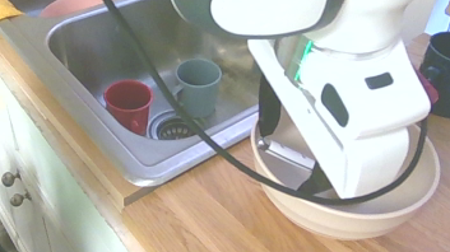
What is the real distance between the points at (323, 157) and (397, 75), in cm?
9.6
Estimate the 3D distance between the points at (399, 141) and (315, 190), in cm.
12.7
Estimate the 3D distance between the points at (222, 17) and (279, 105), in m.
0.244
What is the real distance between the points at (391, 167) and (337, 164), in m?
0.041
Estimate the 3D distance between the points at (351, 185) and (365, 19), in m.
0.131
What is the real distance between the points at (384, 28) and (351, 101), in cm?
5.5
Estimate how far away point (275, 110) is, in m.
0.536
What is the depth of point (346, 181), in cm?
39.0
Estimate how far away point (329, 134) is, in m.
0.407
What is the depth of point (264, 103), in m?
0.534
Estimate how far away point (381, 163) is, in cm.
37.3
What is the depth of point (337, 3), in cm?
31.1
